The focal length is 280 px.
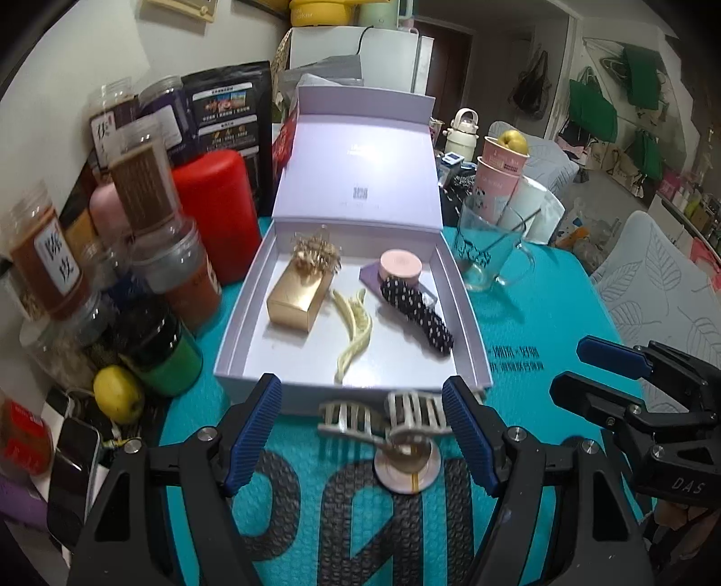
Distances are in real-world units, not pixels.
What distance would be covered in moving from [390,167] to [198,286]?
11.65 inches

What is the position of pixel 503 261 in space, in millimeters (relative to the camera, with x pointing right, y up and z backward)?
(184, 55, -316)

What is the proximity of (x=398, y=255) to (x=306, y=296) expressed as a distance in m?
0.12

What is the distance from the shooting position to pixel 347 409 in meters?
0.19

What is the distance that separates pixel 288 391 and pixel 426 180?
328mm

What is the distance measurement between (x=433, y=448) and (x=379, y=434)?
0.174 ft

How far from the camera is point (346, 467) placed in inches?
7.83

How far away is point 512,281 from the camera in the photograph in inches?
14.92

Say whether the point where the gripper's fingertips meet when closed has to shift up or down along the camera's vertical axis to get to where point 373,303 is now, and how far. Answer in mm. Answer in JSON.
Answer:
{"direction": "up", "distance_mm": 37}

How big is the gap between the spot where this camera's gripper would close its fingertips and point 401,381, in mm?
138

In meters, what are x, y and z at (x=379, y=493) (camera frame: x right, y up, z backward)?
(0.016, -0.152, -0.185)

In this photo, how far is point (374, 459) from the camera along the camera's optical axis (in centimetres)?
20.4

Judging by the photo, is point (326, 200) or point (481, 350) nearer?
point (481, 350)

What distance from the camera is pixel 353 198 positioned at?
342 mm

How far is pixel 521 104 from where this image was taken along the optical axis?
142.2 centimetres

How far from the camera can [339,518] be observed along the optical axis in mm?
168

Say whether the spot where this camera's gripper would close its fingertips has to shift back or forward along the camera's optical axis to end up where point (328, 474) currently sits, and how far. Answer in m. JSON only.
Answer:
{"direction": "forward", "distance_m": 0.063}

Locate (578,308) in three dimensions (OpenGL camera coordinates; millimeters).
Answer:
(361, -6, -349)

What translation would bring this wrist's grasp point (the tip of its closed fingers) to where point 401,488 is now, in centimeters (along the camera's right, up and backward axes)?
(3.4, -10.9, -4.9)

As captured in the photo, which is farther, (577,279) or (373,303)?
(577,279)

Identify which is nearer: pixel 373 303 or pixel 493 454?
pixel 493 454

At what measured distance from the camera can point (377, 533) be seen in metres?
0.16

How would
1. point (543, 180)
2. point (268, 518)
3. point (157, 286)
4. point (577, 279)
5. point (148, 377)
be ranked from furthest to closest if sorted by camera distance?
point (543, 180)
point (577, 279)
point (157, 286)
point (148, 377)
point (268, 518)

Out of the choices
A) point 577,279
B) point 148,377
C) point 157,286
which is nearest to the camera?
point 148,377

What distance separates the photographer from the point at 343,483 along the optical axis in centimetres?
18.9

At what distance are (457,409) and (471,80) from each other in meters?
3.94

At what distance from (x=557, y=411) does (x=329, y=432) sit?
0.25 metres
